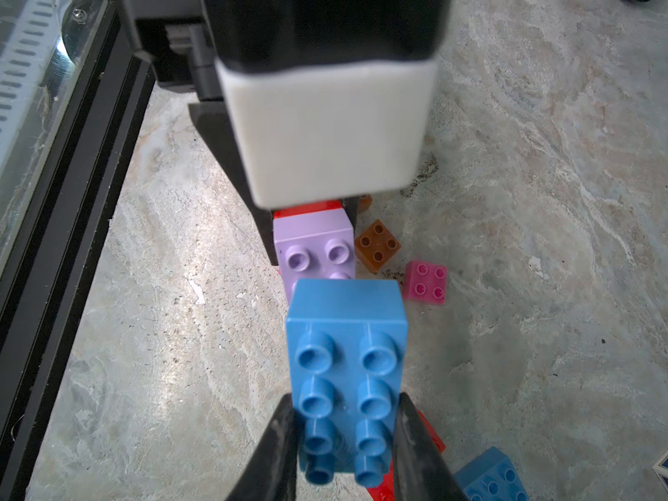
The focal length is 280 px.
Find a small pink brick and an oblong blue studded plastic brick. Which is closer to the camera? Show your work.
Small pink brick: at (426, 275), depth ≈ 24.3 cm
Oblong blue studded plastic brick: at (314, 347), depth ≈ 7.5 cm
Depths: 7.5 < 24.3
Answer: oblong blue studded plastic brick
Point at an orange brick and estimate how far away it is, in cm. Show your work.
Position in the image: (378, 246)
Endpoints: (360, 260), (390, 233)
Span in pixels = √((390 − 360)² + (260 − 233)²) = 40 px
True span ≈ 3.5 cm
Depth = focal length × true span ÷ span in pixels = 280 × 3.5 ÷ 40 = 24.5 cm
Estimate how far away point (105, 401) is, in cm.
21.9
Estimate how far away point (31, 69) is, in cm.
27.1
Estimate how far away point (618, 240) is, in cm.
28.6
